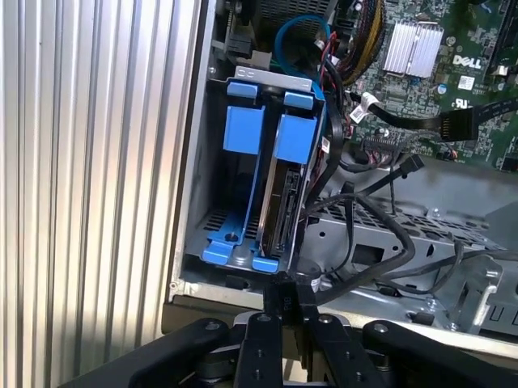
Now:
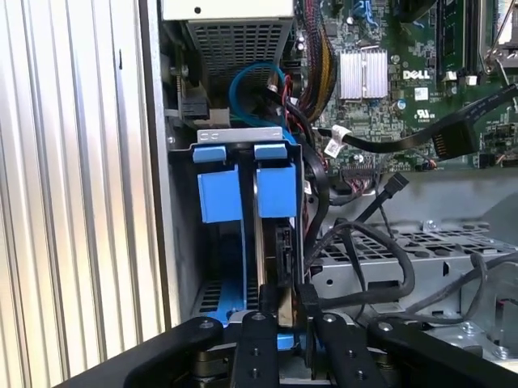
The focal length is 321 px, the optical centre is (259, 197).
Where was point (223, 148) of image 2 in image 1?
[256, 87]
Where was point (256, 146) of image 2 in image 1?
[286, 93]
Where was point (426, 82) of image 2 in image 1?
[476, 71]
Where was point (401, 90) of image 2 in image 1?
[446, 74]
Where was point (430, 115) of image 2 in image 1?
[468, 106]
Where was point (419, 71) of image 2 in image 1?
[472, 59]
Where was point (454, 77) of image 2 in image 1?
[504, 72]
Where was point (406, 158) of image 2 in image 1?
[431, 143]
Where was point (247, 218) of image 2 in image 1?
[263, 156]
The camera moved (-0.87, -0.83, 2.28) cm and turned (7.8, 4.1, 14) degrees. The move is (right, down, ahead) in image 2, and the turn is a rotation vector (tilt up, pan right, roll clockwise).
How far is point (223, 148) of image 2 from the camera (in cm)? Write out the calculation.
In image 1: (256, 87)
Lens distortion: small
Corrected for the turn = (256, 87) rotated by (-7.8, -4.1, -14) degrees = (213, 140)
Parallax in x = 213 - 223 = -10 px
Pixels from centre = 213 - 259 = -46 px
Depth = (focal length · move right - pixels from centre · move ahead) / parallax = (321 · (-0.87) - (-46) · 2.28) / (-10) = (-279.27 - (-104.88)) / (-10) = -174.39 / (-10) = 17.4 cm
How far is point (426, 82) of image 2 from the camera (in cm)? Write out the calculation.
In image 1: (476, 71)
Lens distortion: small
Corrected for the turn = (476, 71) rotated by (-7.8, -4.1, -14) degrees = (406, 82)
Parallax in x = 406 - 426 = -20 px
Pixels from centre = 406 - 259 = 147 px
Depth = (focal length · move right - pixels from centre · move ahead) / parallax = (321 · (-0.87) - 147 · 2.28) / (-20) = (-279.27 - 335.16) / (-20) = -614.43 / (-20) = 30.7 cm
